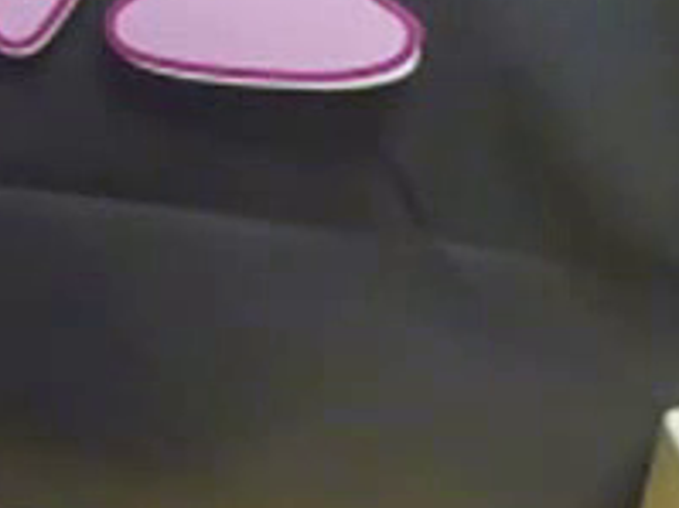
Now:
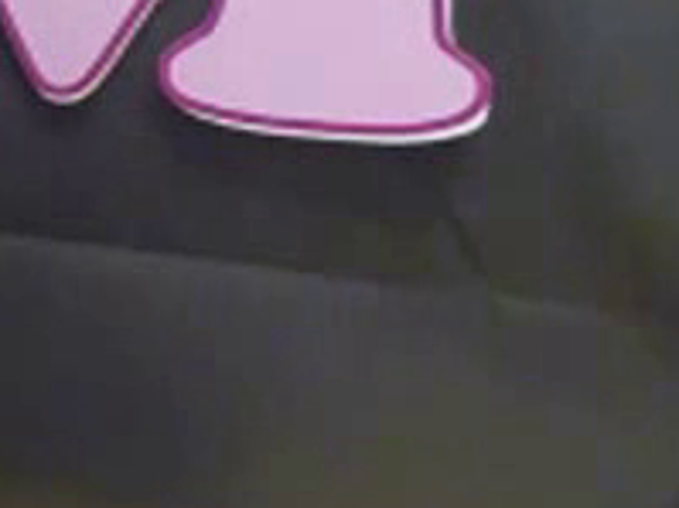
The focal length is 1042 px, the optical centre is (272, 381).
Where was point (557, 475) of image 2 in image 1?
[497, 424]
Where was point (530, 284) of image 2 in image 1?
[463, 229]
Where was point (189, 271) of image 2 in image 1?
[133, 216]
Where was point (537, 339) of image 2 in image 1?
[471, 283]
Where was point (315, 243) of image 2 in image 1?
[252, 189]
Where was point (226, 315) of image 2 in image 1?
[168, 259]
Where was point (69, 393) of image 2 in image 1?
[22, 336]
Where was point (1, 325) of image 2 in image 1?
out of view
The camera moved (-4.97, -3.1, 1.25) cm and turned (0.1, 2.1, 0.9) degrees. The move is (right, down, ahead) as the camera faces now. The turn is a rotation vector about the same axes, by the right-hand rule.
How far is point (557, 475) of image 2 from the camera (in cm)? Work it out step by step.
Same point in image 1: (497, 424)
Lens distortion: too large to triangulate
Depth by eye ~ 51.0 cm
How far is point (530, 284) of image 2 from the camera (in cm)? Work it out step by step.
Same point in image 1: (463, 229)
Lens distortion: too large to triangulate
Depth by eye ~ 47.9 cm
